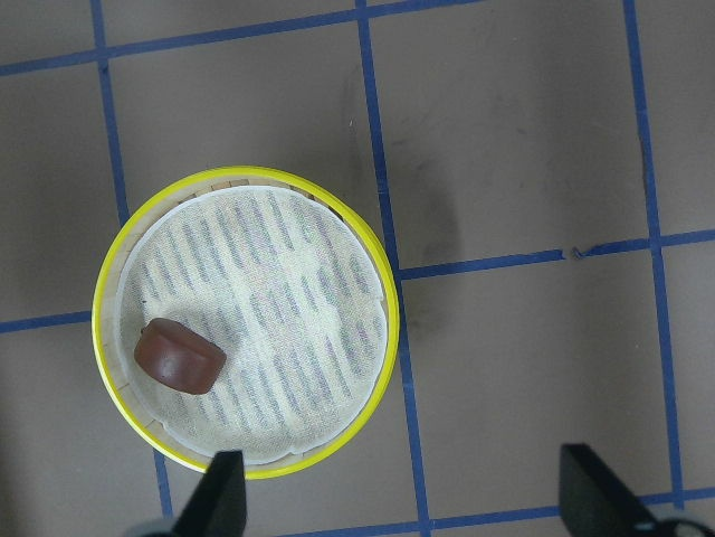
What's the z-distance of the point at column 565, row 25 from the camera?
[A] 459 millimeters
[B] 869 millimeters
A

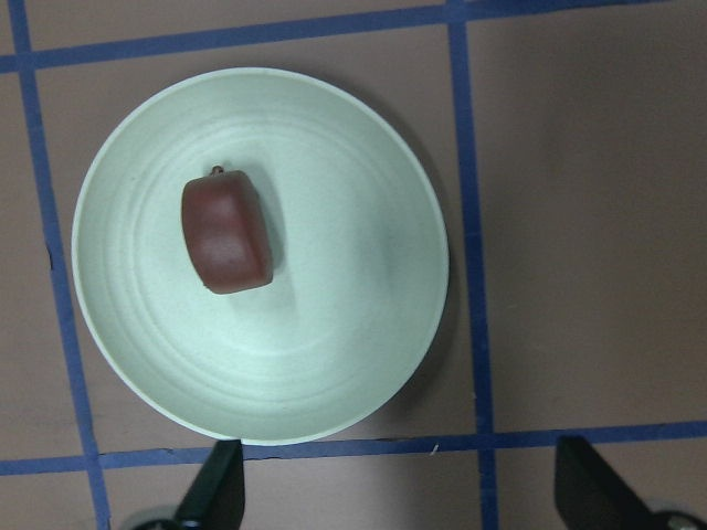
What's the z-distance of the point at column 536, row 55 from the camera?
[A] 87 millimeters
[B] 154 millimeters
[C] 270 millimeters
C

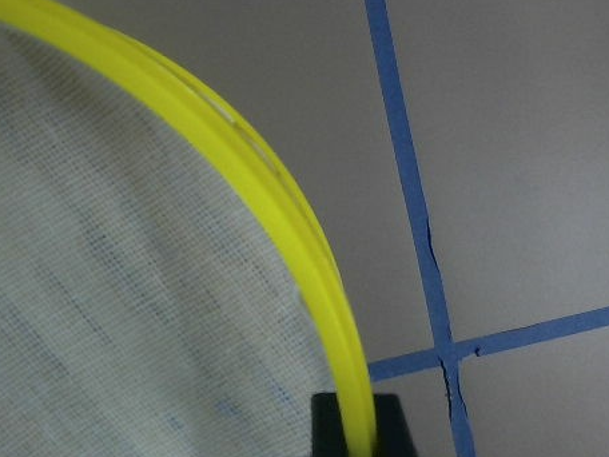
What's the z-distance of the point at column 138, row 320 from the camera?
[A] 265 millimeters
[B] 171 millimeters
B

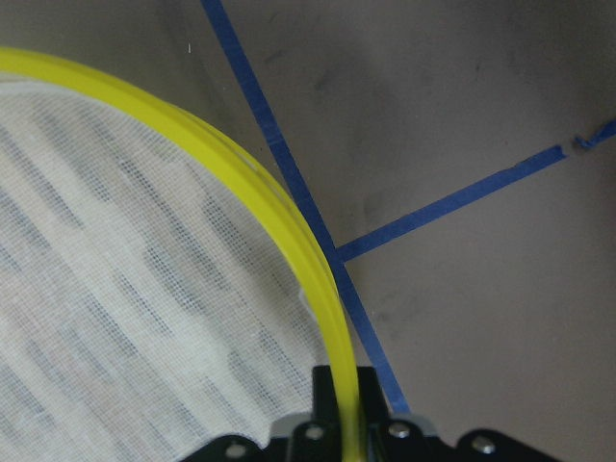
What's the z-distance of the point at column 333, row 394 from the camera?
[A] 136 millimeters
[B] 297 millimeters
A

